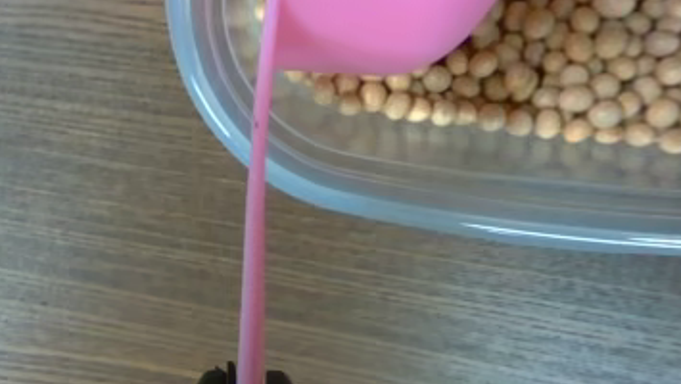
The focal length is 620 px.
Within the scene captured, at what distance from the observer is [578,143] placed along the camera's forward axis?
151 mm

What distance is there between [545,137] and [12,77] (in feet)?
0.497

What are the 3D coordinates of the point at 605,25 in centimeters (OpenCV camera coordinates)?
(6.0, -3.8, 15.2)

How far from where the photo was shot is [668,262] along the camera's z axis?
0.215m

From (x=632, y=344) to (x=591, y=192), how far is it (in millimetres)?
118

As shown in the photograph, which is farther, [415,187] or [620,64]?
[620,64]

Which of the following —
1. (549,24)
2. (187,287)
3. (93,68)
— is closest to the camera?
(549,24)

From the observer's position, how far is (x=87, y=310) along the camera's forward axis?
0.695 feet

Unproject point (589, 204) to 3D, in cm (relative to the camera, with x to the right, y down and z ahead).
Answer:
(4.8, 0.2, 12.9)

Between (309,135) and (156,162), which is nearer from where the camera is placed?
(309,135)

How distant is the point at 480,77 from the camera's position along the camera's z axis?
0.152 meters

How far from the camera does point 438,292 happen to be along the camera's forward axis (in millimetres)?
216

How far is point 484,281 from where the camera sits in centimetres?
21.5

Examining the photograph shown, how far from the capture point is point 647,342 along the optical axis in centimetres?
22.8

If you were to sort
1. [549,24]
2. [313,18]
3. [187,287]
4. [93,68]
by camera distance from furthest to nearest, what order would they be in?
[187,287] > [93,68] > [549,24] > [313,18]

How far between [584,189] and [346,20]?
0.059 meters

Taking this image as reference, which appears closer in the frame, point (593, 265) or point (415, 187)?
point (415, 187)

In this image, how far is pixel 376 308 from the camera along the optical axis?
0.217m

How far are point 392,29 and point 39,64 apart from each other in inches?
4.58

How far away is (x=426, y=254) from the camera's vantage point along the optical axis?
21.0 cm

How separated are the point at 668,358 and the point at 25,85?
9.08 inches

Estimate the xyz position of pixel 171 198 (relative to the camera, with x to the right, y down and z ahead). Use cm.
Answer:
(-5.5, 0.2, 19.7)

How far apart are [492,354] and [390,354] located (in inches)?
1.37
